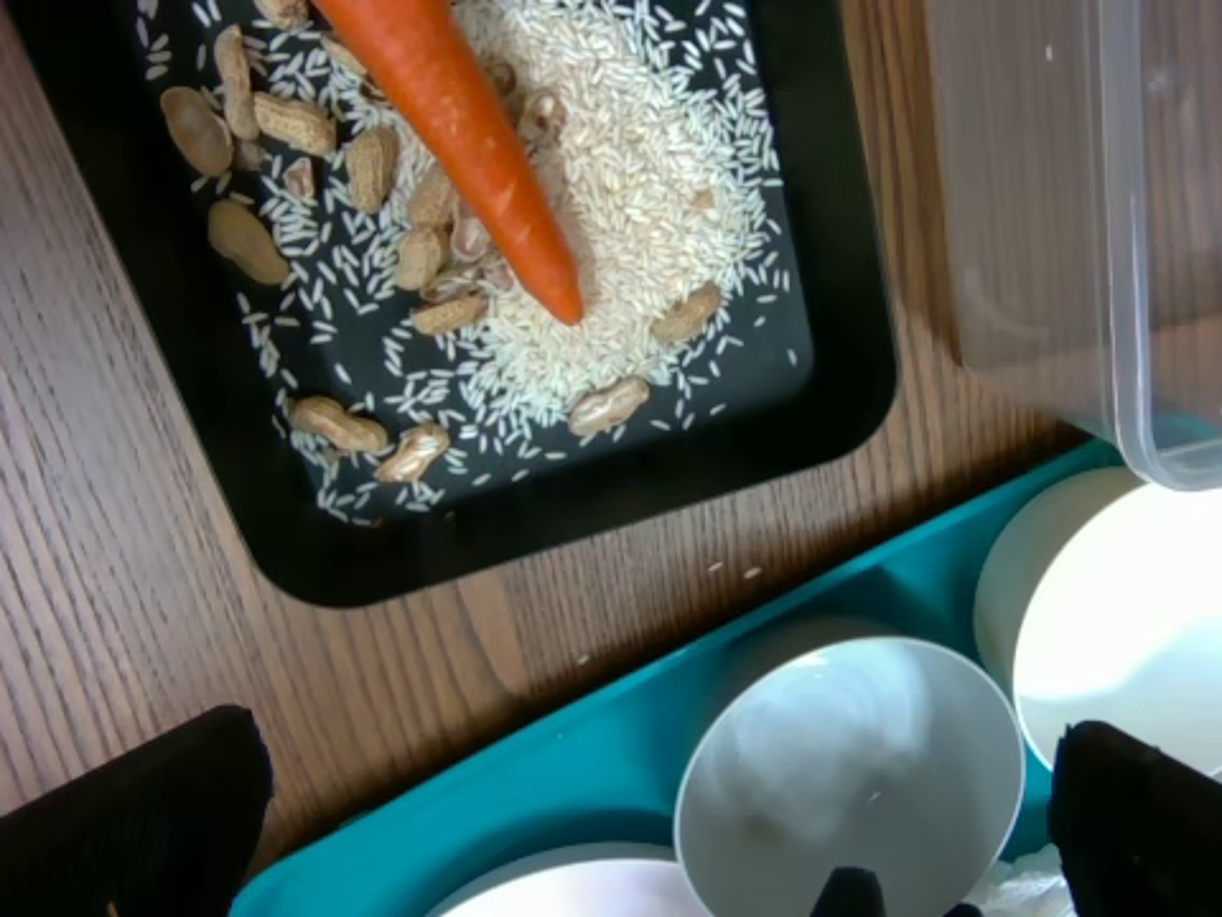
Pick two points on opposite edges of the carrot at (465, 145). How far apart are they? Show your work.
Real size ≈ 2.2 cm
Endpoints: (439, 165), (508, 113)
Apparent size = √((508 - 439)² + (165 - 113)²) = 86 px
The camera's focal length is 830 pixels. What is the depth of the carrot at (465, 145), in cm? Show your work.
Depth = focal length · real size / apparent size = 830 · 2.2 / 86 = 21.2 cm
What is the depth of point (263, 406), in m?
0.240
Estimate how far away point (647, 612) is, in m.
0.289
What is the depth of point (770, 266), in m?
0.261
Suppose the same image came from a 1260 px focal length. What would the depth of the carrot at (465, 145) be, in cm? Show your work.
Depth = focal length · real size / apparent size = 1260 · 2.2 / 86 = 32.2 cm
